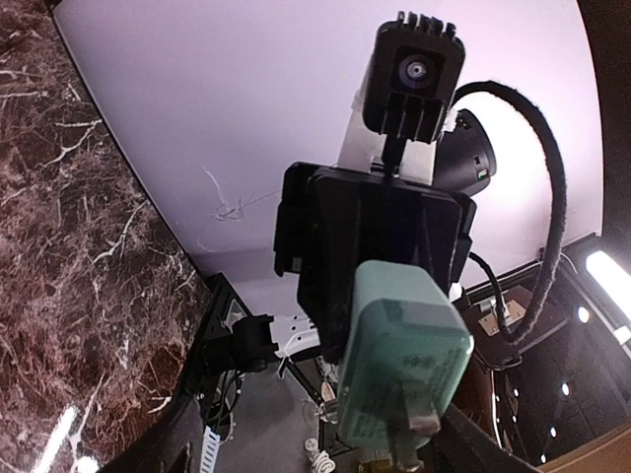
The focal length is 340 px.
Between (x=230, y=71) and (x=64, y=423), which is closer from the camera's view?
(x=64, y=423)

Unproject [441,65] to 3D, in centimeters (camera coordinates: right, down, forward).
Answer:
(5.4, -6.9, 11.6)

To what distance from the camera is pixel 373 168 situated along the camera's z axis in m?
0.175

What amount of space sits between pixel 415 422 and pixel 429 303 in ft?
0.099

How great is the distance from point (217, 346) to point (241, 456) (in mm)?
220

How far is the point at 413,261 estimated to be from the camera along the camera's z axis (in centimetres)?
13.2

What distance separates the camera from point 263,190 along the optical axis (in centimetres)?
64.7

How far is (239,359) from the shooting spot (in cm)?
50.8

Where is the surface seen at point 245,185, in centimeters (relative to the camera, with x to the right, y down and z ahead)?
(-12.0, -10.1, 64.3)

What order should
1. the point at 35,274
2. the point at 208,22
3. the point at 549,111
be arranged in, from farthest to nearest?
the point at 549,111 > the point at 208,22 > the point at 35,274

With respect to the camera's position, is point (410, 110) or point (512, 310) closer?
point (410, 110)

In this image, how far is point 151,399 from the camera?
0.408 metres

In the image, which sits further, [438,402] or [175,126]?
[175,126]

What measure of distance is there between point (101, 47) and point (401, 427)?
0.739 metres

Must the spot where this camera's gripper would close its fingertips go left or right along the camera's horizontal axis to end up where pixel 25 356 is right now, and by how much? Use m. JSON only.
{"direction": "left", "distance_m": 0.303}

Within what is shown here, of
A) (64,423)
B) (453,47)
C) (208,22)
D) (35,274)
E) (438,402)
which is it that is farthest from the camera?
(208,22)

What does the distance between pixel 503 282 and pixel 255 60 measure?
72.7 cm

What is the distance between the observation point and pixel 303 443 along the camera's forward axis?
762mm

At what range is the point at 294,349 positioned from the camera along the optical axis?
503mm

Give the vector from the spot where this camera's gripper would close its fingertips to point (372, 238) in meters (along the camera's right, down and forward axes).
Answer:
(0.024, -0.054, 0.045)

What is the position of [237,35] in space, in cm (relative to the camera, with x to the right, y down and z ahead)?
(-12.2, -35.0, 50.8)

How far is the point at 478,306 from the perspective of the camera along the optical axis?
766 millimetres

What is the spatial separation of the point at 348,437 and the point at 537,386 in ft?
16.657

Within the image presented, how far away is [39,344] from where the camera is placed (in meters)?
0.281

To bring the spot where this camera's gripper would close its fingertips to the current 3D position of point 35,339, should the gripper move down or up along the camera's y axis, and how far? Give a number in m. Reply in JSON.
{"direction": "down", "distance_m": 0.059}

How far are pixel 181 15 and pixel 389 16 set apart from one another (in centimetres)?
36.6

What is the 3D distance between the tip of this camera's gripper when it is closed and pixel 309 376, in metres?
0.963
